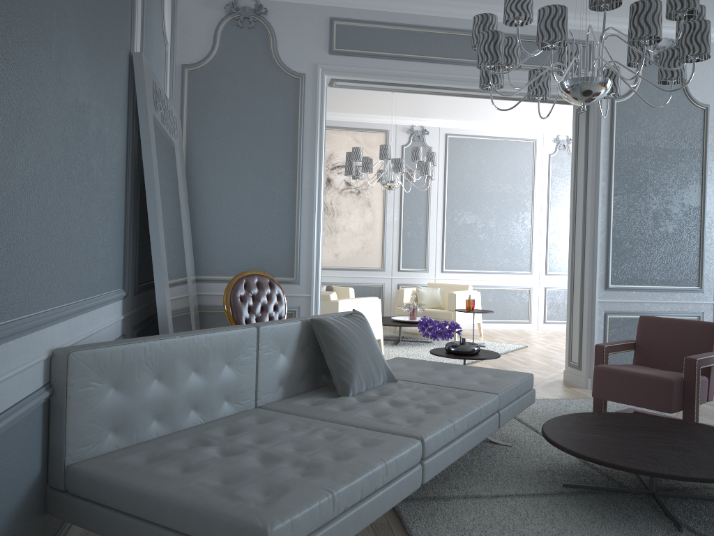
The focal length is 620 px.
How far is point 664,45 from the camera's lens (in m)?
4.69

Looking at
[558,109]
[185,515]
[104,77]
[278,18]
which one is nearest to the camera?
[185,515]

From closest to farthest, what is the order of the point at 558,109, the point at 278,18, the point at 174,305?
1. the point at 174,305
2. the point at 278,18
3. the point at 558,109

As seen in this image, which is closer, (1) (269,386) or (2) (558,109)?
(1) (269,386)

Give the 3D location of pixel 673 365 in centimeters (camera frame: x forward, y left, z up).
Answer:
(364, -186, -64)

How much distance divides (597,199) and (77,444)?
157 inches

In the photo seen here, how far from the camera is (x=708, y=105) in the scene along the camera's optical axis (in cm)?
475

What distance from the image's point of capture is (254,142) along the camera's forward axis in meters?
4.19

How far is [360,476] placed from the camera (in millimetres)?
1659

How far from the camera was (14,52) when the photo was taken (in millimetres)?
1391

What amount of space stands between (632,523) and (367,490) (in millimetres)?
1170

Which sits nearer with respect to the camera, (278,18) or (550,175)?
(278,18)

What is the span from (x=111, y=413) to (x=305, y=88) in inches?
116

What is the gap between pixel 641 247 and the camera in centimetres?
467

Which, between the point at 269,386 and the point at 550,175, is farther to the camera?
the point at 550,175

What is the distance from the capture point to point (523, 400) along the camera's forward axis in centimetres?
300

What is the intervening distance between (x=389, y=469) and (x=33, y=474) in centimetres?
95

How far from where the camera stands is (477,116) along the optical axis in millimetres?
7834

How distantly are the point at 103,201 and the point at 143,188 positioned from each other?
81cm

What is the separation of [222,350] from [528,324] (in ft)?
22.5

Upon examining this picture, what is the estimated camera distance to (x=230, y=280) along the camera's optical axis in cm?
388

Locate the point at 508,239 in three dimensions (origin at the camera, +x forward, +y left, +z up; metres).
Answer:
(8.35, -2.05, 0.25)

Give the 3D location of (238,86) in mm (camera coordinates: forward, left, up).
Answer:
(4168, 801, 1152)
